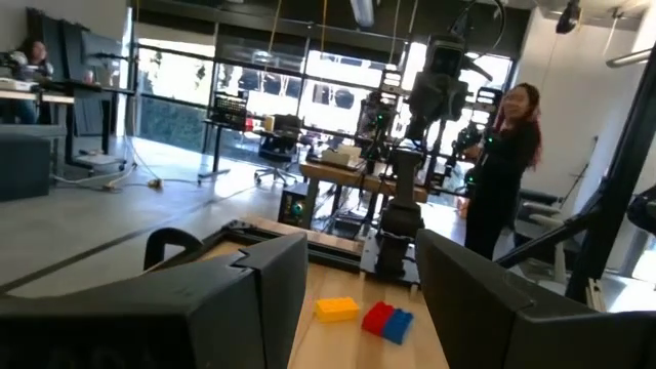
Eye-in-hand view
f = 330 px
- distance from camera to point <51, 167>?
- 2817 millimetres
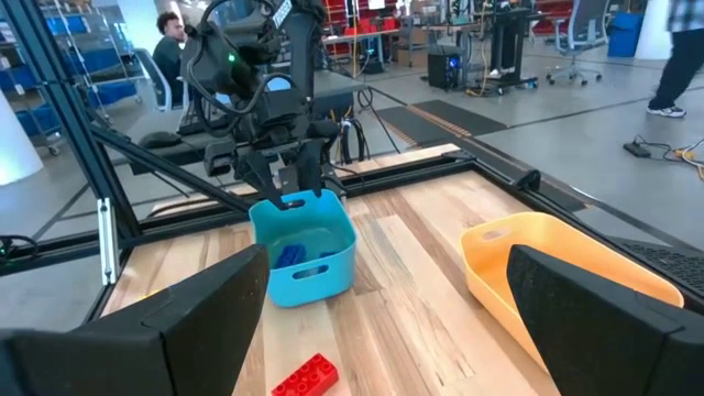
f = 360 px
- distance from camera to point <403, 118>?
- 4073 millimetres
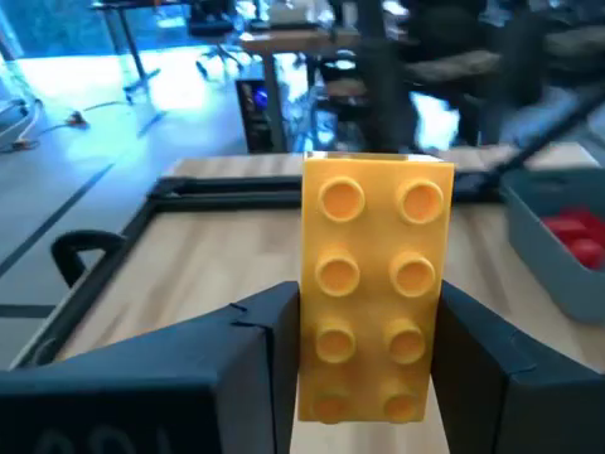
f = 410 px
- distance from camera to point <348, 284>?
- 90 millimetres
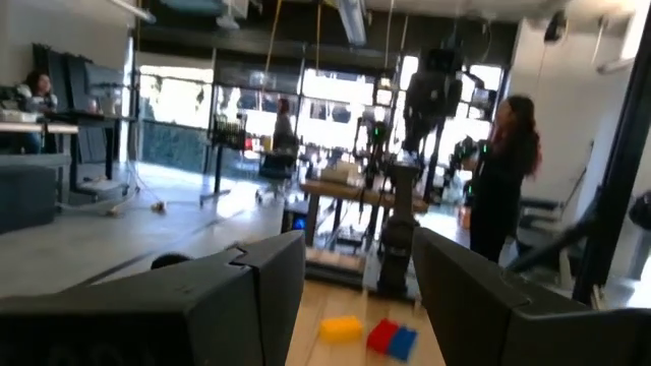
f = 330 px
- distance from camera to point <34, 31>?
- 3494 millimetres
